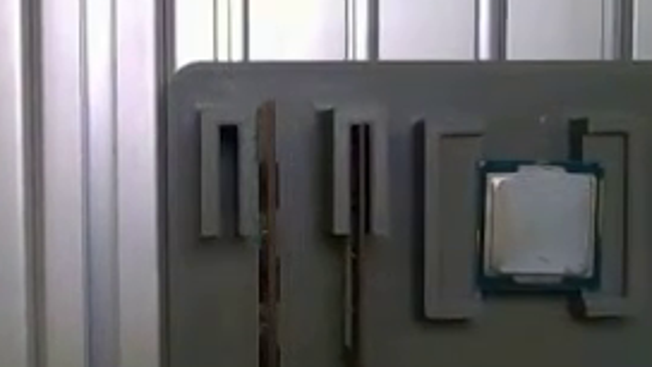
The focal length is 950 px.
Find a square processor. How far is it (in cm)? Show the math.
Position in the image: (538, 221)
Edges: (540, 164), (540, 289)
Apparent size = 289 - 164 = 125 px
Real size: about 3.6 cm
Depth = focal length * real size / apparent size = 950 * 3.6 / 125 = 27.4 cm
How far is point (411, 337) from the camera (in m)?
0.28
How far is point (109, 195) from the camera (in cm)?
28.3
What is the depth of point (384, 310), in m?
0.28
